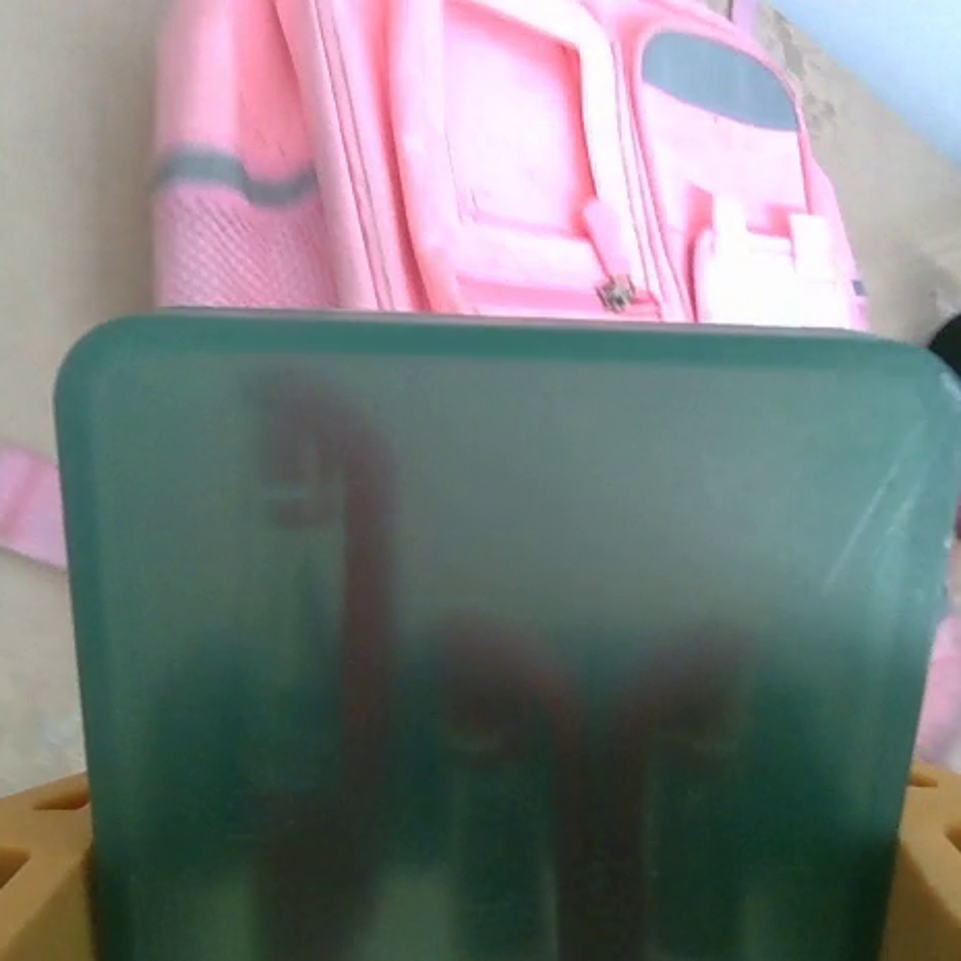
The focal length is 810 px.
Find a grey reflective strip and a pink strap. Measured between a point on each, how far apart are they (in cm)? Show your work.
Grey reflective strip: pixel (208, 166), depth ≈ 21.5 cm
Pink strap: pixel (13, 512), depth ≈ 21.9 cm
Difference across the image ≈ 10.8 cm
Depth difference = 21.9 - 21.5 = 0.4 cm
Straight-line distance = √(difference across the image² + depth difference²) = √(10.8² + 0.4²) = 10.8 cm
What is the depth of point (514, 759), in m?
0.061
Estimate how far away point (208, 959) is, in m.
0.063
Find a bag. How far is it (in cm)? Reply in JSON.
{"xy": [603, 160], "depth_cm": 30.0}
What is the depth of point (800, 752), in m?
0.061
